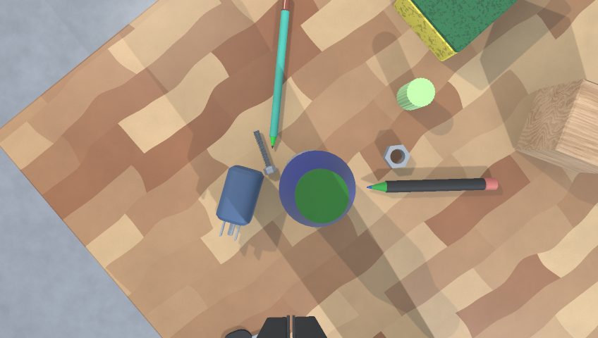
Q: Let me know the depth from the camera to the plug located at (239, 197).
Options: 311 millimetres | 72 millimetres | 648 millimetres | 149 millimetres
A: 311 millimetres
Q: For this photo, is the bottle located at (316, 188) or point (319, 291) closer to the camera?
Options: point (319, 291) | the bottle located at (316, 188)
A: the bottle located at (316, 188)
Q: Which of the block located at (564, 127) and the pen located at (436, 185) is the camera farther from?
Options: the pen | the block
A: the pen
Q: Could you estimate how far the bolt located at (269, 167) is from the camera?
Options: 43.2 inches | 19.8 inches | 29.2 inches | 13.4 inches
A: 13.4 inches
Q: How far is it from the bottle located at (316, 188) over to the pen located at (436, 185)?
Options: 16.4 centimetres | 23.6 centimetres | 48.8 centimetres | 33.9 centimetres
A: 16.4 centimetres
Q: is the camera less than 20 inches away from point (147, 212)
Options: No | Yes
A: Yes
